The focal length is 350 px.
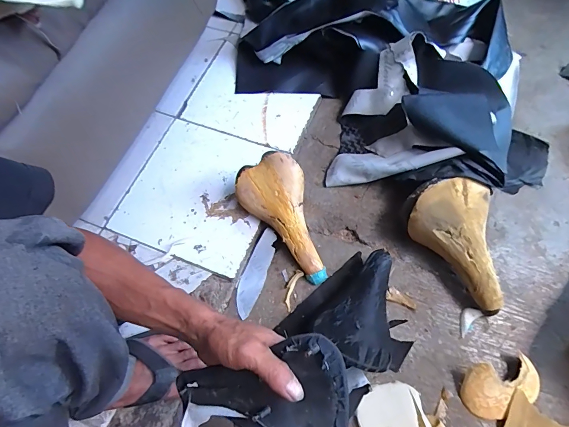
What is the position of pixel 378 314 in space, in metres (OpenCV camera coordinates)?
(0.153, 0.165, 0.566)

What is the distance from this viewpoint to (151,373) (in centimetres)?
54.1

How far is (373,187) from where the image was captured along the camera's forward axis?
71.0 cm

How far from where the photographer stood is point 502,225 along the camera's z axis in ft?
2.170

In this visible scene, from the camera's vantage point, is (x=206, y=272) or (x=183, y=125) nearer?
(x=206, y=272)

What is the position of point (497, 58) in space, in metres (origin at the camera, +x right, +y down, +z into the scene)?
(0.478, -0.349, 0.777)

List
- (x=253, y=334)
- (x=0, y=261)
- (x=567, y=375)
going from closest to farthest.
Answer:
(x=0, y=261), (x=253, y=334), (x=567, y=375)

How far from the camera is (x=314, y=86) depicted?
81.8cm

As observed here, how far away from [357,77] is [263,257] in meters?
0.458

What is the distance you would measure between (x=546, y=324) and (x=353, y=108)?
21.38 inches

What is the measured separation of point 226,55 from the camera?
870 mm

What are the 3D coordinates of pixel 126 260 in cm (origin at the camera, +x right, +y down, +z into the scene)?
(-17.9, 5.3, 39.1)

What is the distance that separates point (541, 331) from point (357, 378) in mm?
324

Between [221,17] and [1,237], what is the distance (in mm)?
860

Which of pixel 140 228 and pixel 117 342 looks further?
pixel 140 228

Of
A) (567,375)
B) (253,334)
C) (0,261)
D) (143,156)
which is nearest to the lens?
(0,261)

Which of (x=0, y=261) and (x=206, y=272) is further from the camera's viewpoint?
(x=206, y=272)

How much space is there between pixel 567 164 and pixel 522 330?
0.364 meters

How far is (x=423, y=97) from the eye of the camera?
668 mm

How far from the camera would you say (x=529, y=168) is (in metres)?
0.694

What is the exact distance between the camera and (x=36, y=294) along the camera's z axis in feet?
0.741

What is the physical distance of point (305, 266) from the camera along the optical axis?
632mm

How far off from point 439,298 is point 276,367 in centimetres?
41.4
